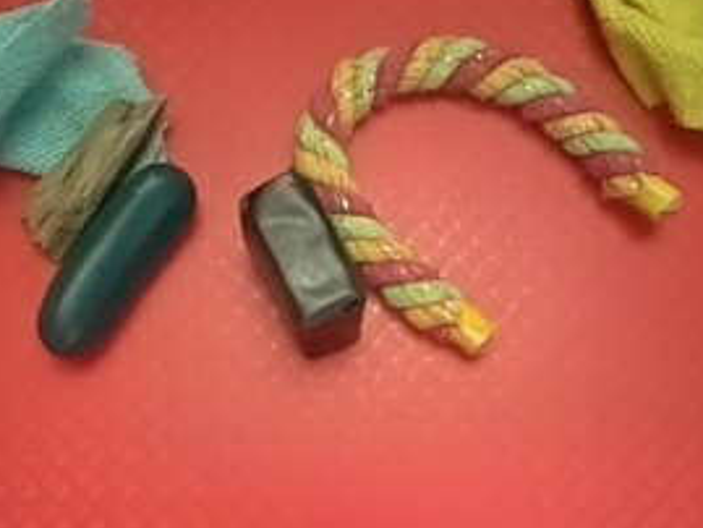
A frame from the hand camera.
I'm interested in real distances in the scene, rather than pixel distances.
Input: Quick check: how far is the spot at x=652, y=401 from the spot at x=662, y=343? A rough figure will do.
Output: Roughly 22 mm
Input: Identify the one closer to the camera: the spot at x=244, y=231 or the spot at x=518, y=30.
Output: The spot at x=244, y=231
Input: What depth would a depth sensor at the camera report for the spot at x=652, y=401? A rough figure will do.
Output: Roughly 310 mm
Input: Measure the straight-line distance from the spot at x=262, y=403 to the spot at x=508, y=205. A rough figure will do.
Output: Roughly 115 mm
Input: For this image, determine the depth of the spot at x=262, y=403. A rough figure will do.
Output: Roughly 301 mm
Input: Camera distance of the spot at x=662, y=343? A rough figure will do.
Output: Roughly 315 mm
